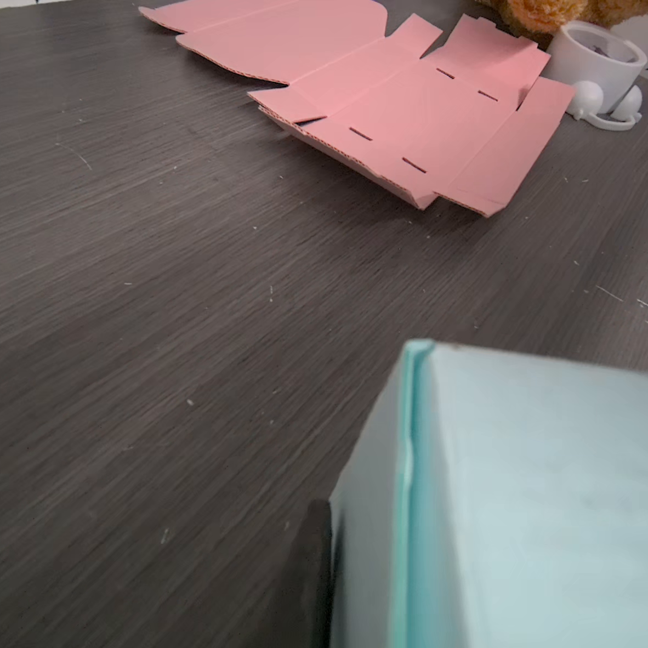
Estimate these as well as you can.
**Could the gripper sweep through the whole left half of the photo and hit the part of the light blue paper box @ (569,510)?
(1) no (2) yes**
1

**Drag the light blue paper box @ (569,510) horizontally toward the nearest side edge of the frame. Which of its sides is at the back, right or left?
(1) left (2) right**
1

